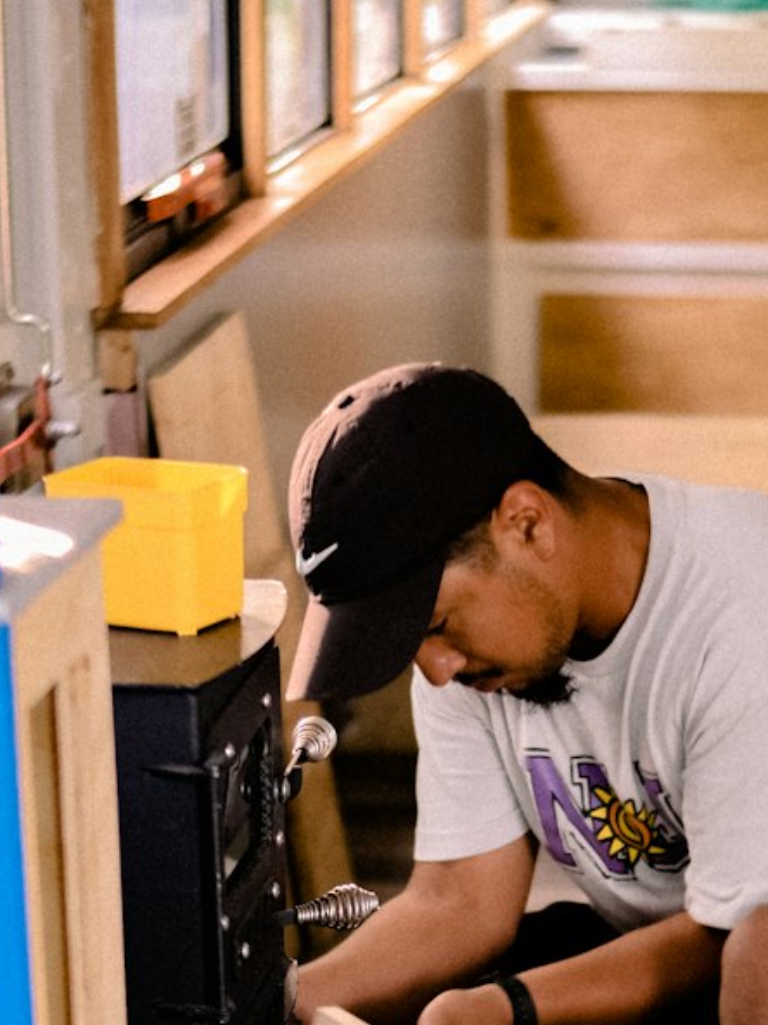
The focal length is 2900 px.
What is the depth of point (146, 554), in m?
1.95
